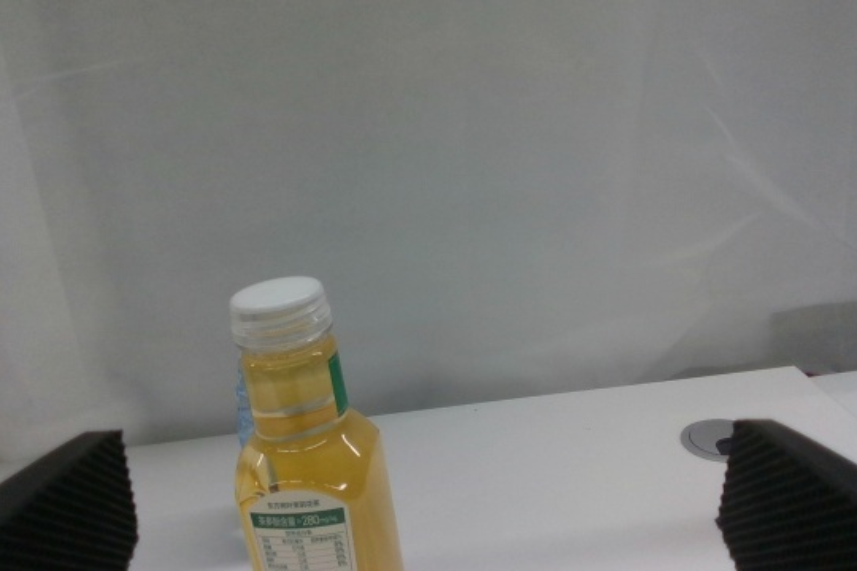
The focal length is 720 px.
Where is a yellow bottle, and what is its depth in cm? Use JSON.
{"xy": [307, 460], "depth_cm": 28.8}
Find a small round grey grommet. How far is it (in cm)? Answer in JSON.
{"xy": [714, 440], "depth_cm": 51.2}
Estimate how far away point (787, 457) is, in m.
0.100
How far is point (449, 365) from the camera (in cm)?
63.1
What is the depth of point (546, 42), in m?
0.548
